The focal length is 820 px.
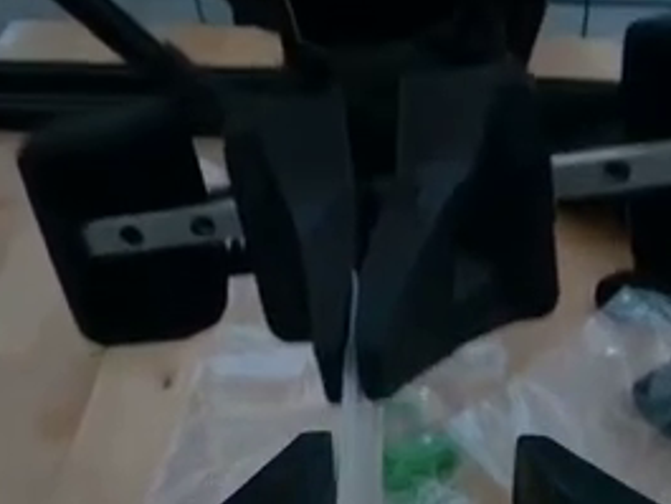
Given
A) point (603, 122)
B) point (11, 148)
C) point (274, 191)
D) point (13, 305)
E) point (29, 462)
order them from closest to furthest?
point (274, 191) < point (603, 122) < point (29, 462) < point (13, 305) < point (11, 148)

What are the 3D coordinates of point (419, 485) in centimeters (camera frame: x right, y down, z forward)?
(3.8, 10.6, 36.8)

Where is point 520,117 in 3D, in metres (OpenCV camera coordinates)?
(0.039, -0.028, 0.178)

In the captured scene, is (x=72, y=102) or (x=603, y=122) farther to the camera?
(x=72, y=102)

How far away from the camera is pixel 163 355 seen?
44.4cm

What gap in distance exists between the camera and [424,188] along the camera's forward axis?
0.536 feet

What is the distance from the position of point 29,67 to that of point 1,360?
297mm

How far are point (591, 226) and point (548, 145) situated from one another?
369mm

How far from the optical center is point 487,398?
412mm

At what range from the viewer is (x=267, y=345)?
0.446m

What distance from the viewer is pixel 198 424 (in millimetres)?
405

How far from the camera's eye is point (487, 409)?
40.5 centimetres

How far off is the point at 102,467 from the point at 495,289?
0.869 feet

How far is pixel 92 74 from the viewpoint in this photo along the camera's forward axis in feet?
2.119

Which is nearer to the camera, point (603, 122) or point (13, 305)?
point (603, 122)

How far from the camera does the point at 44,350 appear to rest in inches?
17.58

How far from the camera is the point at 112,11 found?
0.569 m

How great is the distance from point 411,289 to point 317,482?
0.064m

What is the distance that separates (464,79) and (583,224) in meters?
0.372

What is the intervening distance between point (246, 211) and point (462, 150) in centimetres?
5.1

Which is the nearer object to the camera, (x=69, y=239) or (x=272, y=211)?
(x=272, y=211)

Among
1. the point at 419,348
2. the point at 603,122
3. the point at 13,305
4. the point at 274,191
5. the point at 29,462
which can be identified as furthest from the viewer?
the point at 13,305

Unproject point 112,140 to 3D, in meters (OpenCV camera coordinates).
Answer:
(-0.055, -0.027, 0.207)
